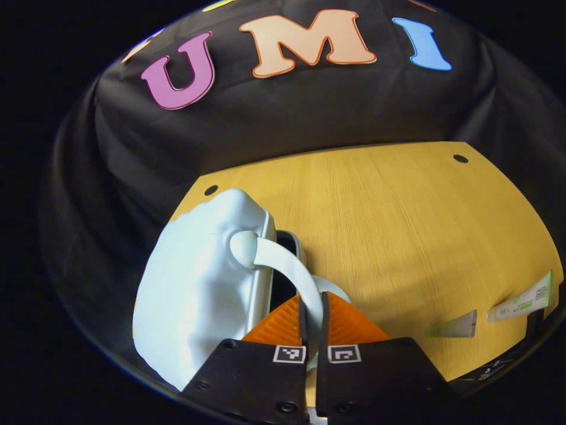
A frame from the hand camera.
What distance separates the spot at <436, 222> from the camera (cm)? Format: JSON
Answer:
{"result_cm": 28.5}
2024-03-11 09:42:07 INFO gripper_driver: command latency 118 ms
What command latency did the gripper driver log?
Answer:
118 ms
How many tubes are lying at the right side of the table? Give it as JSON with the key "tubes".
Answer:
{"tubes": 2}
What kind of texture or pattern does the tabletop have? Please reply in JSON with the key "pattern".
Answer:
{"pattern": "wood grain"}
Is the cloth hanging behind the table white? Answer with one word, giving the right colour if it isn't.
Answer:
Black
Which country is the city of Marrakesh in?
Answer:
Marrakesh is in Morocco.
